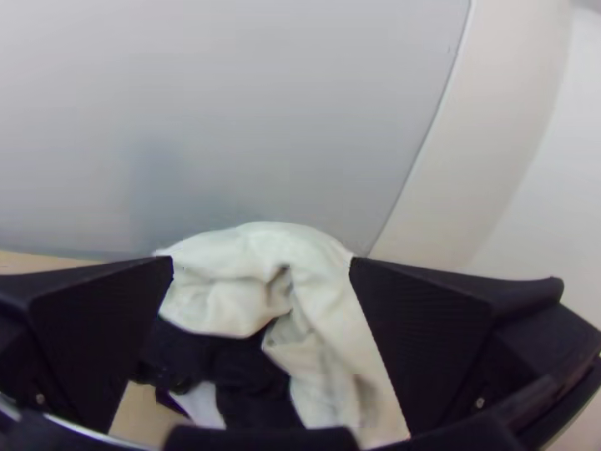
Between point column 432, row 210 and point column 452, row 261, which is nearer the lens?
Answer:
Point column 432, row 210
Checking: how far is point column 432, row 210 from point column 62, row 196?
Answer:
0.883 m
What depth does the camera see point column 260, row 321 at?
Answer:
0.186 m
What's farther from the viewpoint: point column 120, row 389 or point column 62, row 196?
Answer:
Point column 62, row 196
